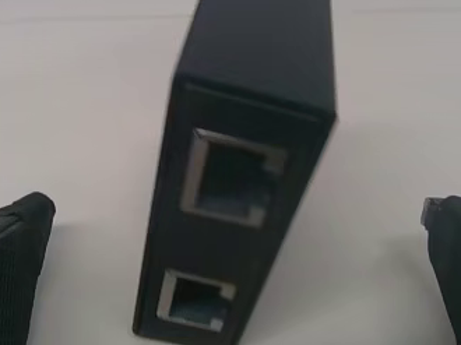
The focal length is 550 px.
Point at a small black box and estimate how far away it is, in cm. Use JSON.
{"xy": [238, 147], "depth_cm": 6.9}
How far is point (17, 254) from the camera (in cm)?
8.4
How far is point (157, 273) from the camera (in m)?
0.084
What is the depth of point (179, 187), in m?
0.074
